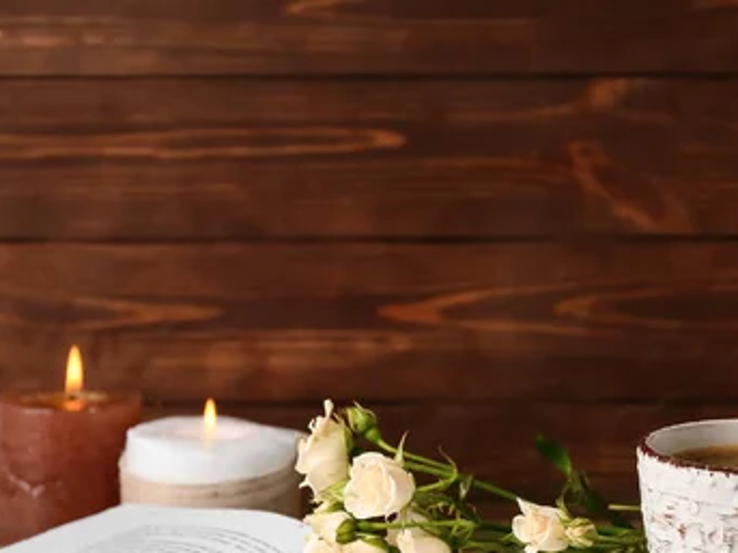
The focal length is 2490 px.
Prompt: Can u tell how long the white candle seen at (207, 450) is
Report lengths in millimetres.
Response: 79

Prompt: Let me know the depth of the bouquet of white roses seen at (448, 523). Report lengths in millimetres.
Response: 955

